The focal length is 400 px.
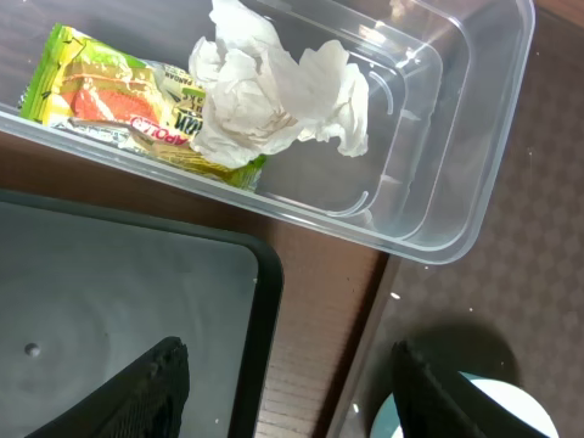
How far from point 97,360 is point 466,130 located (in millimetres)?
245

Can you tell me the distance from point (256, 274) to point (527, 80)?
0.790ft

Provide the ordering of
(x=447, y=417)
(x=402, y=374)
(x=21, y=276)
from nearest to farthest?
(x=447, y=417) → (x=402, y=374) → (x=21, y=276)

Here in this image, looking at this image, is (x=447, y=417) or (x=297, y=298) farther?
(x=297, y=298)

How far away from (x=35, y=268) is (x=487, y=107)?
0.852 ft

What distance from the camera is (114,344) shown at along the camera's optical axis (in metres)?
0.240

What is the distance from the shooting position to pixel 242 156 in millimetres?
199

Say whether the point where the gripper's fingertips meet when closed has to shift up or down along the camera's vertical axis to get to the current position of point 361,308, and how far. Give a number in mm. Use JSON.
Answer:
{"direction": "down", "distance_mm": 27}

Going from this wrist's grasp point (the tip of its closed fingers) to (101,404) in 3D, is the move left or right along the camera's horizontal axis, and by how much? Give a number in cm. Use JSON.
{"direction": "left", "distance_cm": 2.8}

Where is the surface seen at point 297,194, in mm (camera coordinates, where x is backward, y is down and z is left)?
(-258, -16, -4)

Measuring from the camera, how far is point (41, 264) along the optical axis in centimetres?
23.3

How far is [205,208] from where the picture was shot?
251 mm

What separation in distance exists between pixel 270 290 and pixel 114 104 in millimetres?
144

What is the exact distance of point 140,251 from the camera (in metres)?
0.243

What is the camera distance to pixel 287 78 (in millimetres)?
198

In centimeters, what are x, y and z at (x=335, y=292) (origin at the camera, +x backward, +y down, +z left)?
(-26.6, 4.9, -2.9)

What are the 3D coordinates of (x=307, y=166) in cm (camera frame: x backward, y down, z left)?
(-25.9, -3.5, -1.0)

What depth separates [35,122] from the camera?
0.666ft

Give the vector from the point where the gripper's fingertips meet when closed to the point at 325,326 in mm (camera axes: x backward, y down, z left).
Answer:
(-170, 38, -24)

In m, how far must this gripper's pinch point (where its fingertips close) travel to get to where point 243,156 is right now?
0.125

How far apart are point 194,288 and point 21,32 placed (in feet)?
0.603

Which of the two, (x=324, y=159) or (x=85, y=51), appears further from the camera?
(x=324, y=159)

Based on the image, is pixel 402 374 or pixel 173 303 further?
pixel 173 303

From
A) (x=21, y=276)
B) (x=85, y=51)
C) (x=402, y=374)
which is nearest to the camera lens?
(x=402, y=374)

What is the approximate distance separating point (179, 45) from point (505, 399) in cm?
30.2

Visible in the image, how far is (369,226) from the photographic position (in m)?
0.266

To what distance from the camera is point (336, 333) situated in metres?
0.267
